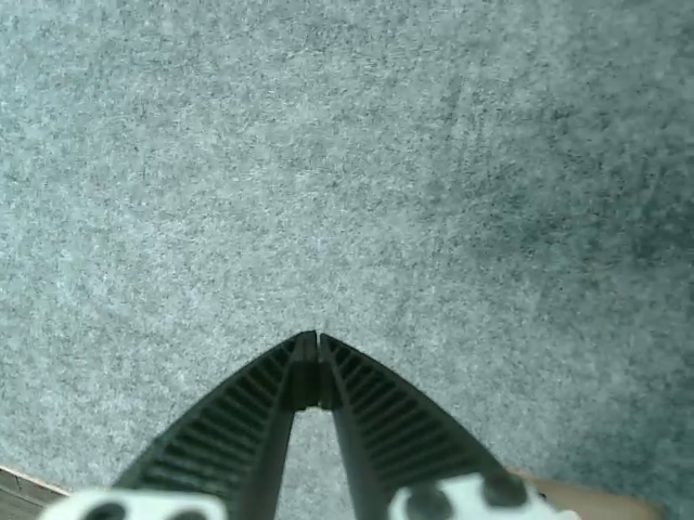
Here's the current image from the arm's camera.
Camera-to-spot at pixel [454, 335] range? About 21.6 cm.
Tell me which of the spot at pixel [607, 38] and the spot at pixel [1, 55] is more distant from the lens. The spot at pixel [1, 55].
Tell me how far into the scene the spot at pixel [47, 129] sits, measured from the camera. About 25.0 cm.
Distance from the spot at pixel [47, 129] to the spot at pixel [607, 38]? About 26.3 cm.
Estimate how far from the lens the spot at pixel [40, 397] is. About 26.5 cm.
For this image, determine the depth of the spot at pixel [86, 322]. About 25.5 cm.
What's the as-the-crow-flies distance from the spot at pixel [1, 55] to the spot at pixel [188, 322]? About 17.0 cm.
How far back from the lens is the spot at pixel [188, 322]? About 24.3 cm.
